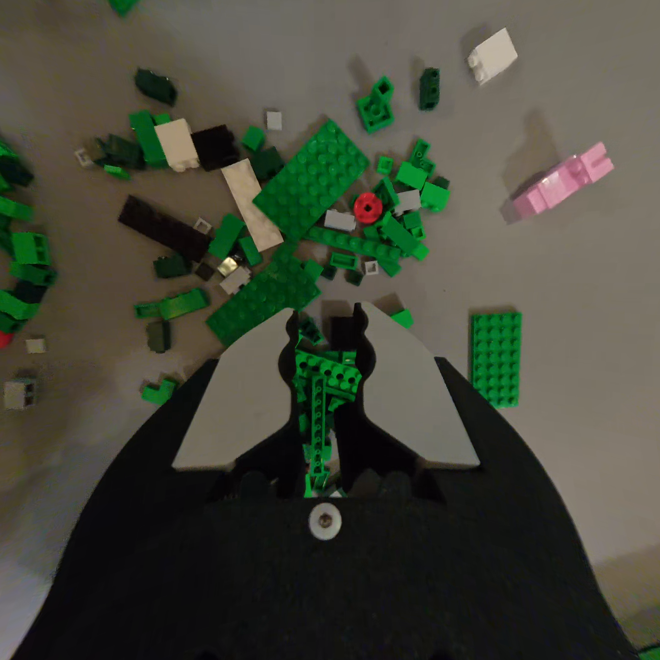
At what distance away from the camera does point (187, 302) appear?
6.16 inches

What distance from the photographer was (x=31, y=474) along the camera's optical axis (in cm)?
16.9

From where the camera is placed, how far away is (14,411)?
16.3 cm

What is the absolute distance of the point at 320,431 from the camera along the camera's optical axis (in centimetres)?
17.3

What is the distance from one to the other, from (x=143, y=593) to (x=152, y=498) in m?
0.018

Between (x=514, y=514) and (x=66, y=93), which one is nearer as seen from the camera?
(x=514, y=514)

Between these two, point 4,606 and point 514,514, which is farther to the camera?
point 4,606

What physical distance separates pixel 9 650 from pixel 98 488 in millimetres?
274

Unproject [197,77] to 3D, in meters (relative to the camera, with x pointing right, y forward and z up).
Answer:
(-0.071, 0.148, 0.135)

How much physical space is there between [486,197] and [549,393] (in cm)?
14.0

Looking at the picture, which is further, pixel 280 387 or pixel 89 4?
pixel 89 4

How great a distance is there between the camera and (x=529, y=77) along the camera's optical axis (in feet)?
0.533

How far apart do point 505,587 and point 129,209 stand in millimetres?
201

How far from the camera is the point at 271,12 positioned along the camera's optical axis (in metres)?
0.147

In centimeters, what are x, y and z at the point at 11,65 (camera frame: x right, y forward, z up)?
(-16.1, 14.0, 13.4)

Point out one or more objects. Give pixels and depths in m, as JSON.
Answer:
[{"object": "green plate", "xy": [264, 296], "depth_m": 0.158}, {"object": "black brick", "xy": [341, 330], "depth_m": 0.167}, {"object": "white brick", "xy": [493, 55], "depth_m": 0.152}, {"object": "pink brick block", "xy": [560, 182], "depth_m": 0.157}]

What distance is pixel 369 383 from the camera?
0.083 meters

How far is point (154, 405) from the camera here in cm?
17.1
